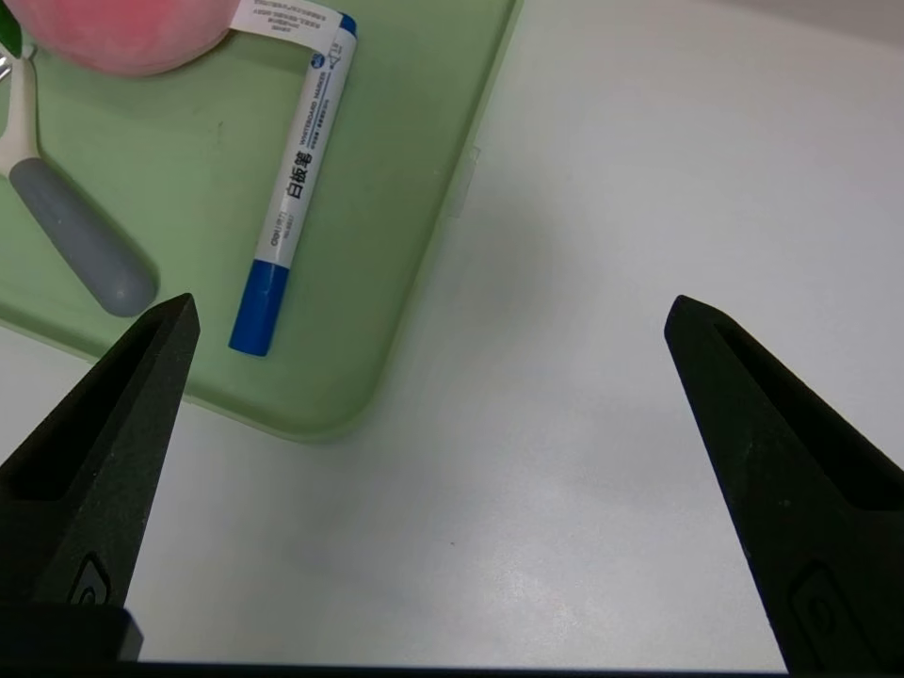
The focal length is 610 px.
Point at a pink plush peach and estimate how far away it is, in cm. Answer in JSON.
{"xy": [122, 36], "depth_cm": 22.2}
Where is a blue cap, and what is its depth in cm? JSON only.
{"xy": [269, 276], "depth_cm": 25.0}
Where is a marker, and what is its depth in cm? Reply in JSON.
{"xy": [328, 64], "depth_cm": 24.8}
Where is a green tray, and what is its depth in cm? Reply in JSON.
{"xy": [165, 142], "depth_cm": 27.3}
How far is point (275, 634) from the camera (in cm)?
25.9
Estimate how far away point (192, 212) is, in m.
0.270
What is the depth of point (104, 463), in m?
0.076
